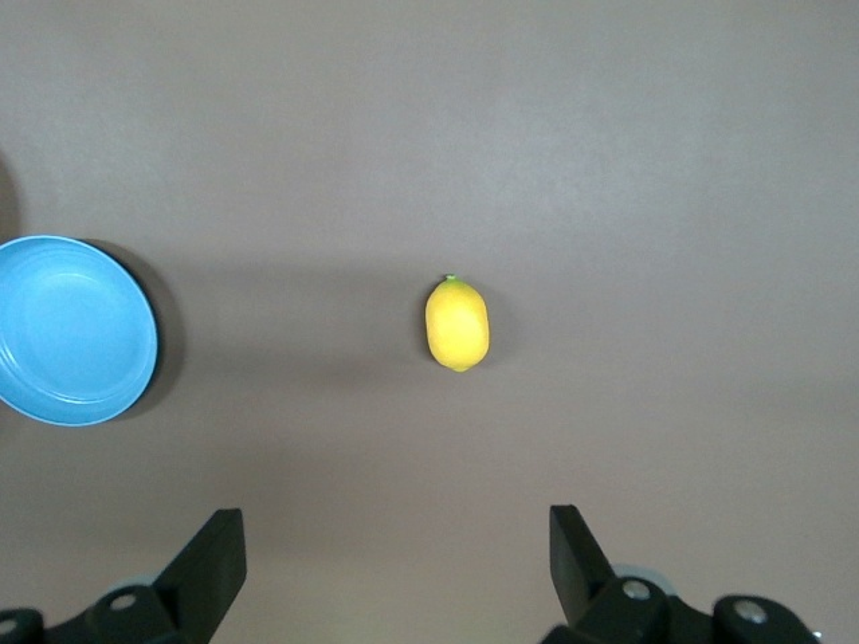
| the lemon at [458, 321] span across | 57 millimeters |
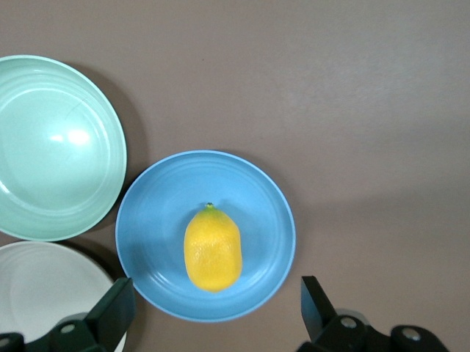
| the blue plate at [160, 203] span across | 197 millimeters |
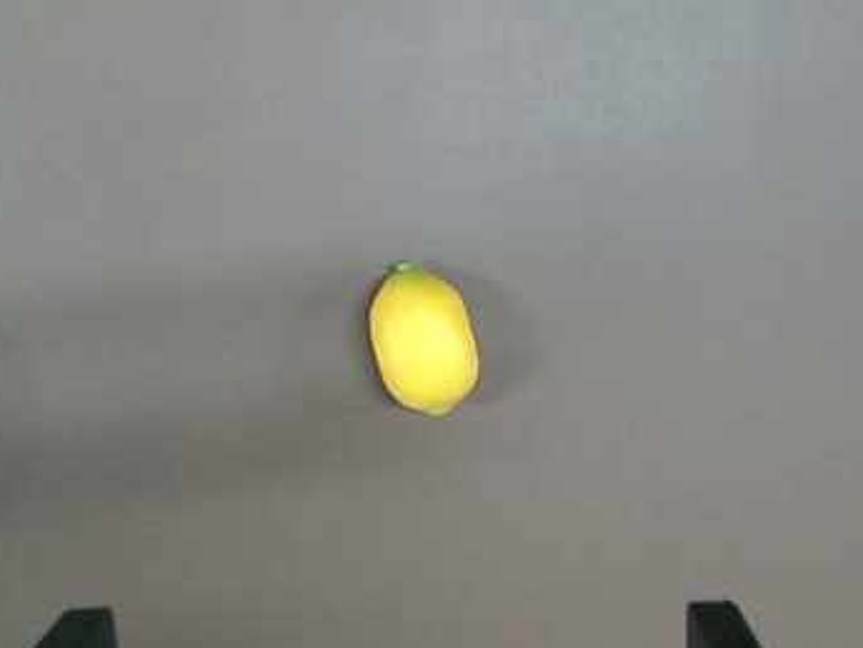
| the yellow lemon at [421, 334] span across | 55 millimeters |
